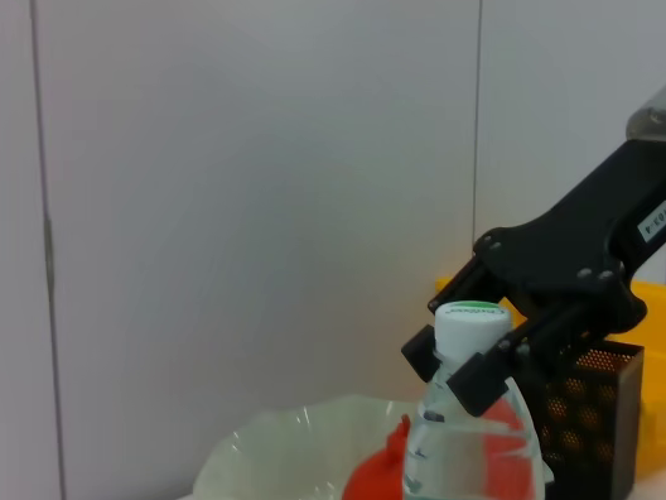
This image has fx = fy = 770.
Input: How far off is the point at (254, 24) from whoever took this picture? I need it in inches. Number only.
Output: 22.1
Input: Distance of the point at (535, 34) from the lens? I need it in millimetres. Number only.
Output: 774
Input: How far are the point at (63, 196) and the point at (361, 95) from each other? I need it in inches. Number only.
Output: 10.2
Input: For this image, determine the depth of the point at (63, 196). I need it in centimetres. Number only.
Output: 49.4
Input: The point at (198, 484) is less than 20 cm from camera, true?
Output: no
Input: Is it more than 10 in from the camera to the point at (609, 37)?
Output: yes
